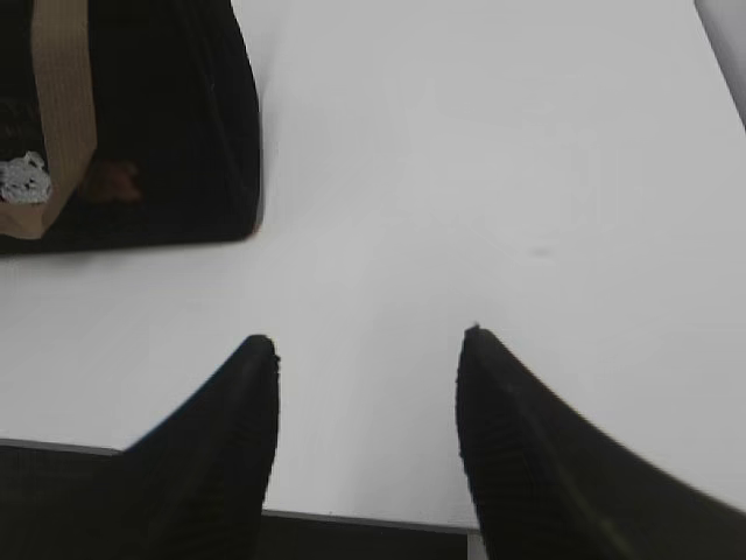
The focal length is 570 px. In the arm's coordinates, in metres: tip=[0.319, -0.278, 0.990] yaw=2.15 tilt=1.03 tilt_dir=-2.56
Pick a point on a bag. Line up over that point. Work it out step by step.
Bag: pixel (171, 174)
Spot straight below the gripper: (370, 552)
Error right in the picture ≈ -0.118 m
Error up in the picture ≈ 0.198 m
Picture right, in the arm's axes = (cos(yaw), sin(yaw)) = (cos(2.15), sin(2.15)) = (-0.547, 0.837)
Picture up, in the arm's axes = (-sin(yaw), cos(yaw)) = (-0.837, -0.547)
Move = error right × picture right + error up × picture up = -0.118 × (-0.547, 0.837) + 0.198 × (-0.837, -0.547) = (-0.101, -0.207) m
Target = tip + move = (0.319, -0.278) + (-0.101, -0.207) = (0.218, -0.485) m
Length of the move = √((-0.101)² + (-0.207)²) = 0.230 m
Lined up before moving (within 0.02 m)? 0.230 ≥ 0.02, so no
